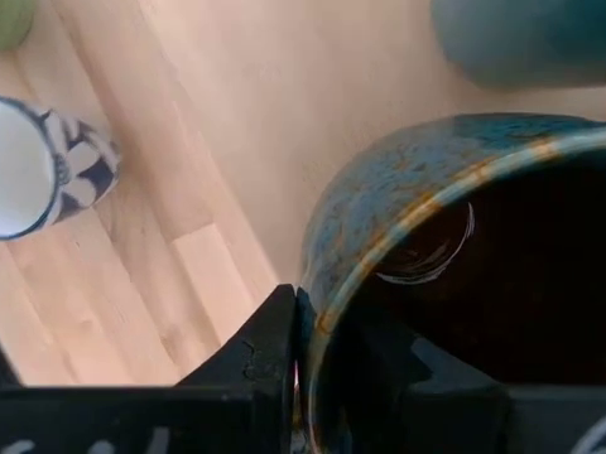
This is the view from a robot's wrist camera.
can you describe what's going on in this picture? a black gripper is at the rim of a glazed blue and brown mug, with other cups around it on a light wooden surface.
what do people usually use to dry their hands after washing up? a towel
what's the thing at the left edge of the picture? it's a white cup with a dark blue pattern on its outside.
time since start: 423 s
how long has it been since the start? 423 s
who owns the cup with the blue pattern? can't tell from the photo
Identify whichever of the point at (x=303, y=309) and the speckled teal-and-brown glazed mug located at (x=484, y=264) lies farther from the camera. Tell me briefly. That would be the speckled teal-and-brown glazed mug located at (x=484, y=264).
